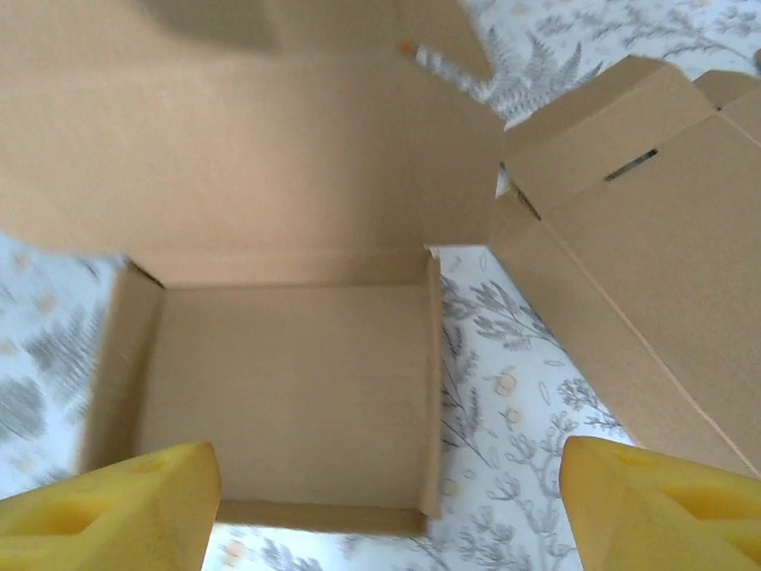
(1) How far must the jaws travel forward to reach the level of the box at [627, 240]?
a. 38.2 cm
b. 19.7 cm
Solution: b. 19.7 cm
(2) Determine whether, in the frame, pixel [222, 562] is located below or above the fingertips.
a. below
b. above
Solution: a. below
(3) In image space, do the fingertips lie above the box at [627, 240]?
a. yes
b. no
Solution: b. no
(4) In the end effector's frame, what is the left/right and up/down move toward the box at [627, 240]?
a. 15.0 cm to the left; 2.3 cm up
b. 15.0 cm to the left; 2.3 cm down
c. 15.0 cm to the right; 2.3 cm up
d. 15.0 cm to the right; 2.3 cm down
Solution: d. 15.0 cm to the right; 2.3 cm down
